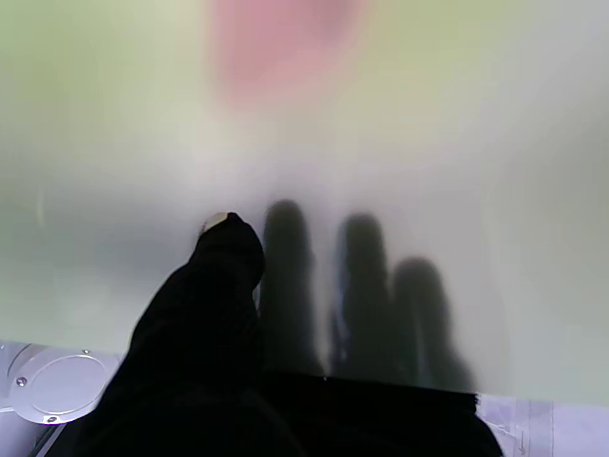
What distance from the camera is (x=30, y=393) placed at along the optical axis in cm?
23.8

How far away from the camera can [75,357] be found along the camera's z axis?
0.251m

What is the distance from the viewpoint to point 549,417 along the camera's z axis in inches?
18.40

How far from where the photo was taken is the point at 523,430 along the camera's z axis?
49.1cm
